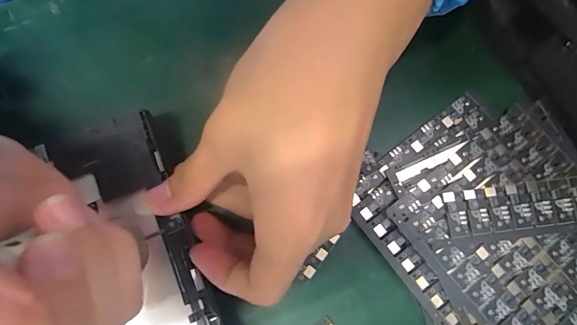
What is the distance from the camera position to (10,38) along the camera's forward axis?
24.9 centimetres

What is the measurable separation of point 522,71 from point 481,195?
0.08m

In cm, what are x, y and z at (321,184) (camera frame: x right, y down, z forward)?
(1.4, 0.9, 14.8)

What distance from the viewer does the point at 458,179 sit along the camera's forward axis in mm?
215

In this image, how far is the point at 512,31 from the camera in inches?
8.51

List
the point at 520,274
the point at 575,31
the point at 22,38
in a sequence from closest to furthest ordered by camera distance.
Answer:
the point at 575,31 < the point at 520,274 < the point at 22,38

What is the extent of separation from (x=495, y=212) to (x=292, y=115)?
0.463ft

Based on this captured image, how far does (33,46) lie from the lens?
254 millimetres

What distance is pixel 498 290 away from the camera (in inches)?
8.00

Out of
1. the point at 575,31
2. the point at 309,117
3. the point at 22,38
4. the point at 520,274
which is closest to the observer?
the point at 309,117

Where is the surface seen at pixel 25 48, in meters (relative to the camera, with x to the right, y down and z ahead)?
(-0.177, -0.076, 0.253)

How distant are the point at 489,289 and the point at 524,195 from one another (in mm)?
57

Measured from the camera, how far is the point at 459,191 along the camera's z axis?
212mm

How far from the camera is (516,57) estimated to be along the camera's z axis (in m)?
0.22

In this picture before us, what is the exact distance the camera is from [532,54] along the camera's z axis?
0.21m

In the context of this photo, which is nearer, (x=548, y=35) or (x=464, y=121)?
(x=548, y=35)

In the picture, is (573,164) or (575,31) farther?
(573,164)

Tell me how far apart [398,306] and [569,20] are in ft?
0.56

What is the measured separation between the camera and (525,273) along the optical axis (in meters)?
0.20

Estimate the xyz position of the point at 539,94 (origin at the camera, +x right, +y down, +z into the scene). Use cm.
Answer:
(15.3, -4.1, 22.0)

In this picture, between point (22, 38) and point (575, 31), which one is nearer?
point (575, 31)

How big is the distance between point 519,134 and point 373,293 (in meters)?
0.13

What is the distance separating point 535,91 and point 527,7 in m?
0.05
